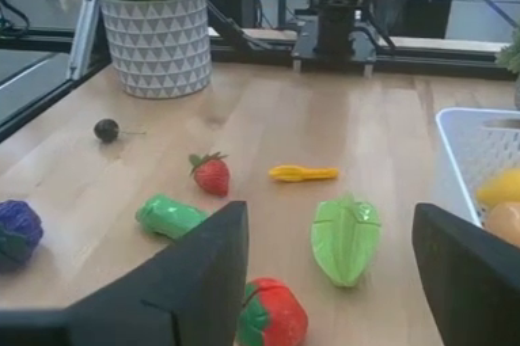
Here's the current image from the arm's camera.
How wide is the small strawberry seen at 209,171 where the fingers would close on it? [inches]
Answer: 1.2in
